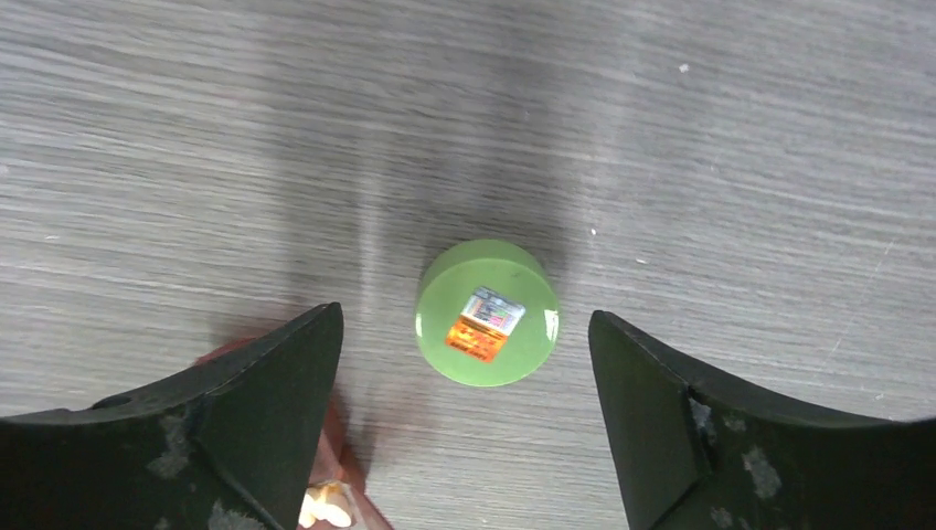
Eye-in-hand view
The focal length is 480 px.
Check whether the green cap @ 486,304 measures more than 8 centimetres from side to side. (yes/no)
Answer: no
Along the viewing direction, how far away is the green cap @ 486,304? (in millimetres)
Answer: 156
